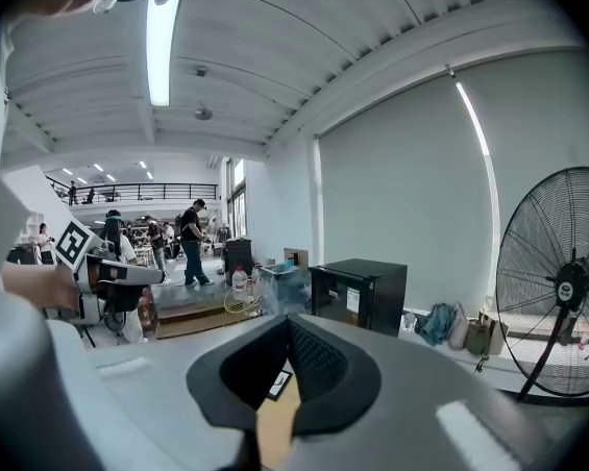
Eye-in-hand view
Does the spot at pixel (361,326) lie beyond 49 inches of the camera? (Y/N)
N.
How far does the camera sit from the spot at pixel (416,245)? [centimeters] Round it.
It's about 119 centimeters away.
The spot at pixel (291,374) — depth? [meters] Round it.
Somewhere near 0.72 meters.
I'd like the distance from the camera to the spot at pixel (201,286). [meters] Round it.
I'd estimate 2.75 meters.
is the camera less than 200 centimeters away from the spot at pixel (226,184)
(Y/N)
N.
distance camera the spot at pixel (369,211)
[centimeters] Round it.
Its depth is about 154 centimeters.
